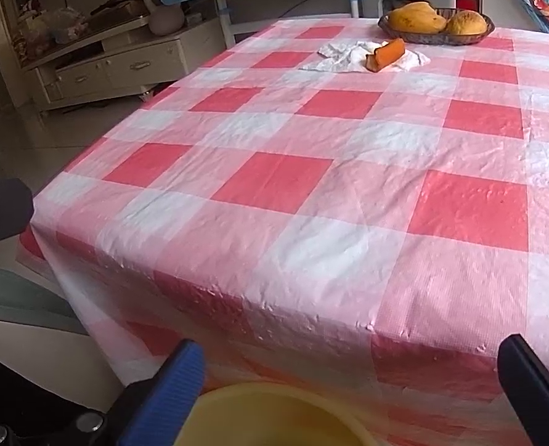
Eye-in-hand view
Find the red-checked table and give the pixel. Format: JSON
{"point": [382, 207]}
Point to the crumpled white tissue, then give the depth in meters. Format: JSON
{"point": [345, 58], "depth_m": 0.346}
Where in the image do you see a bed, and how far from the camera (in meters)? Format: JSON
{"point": null, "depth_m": null}
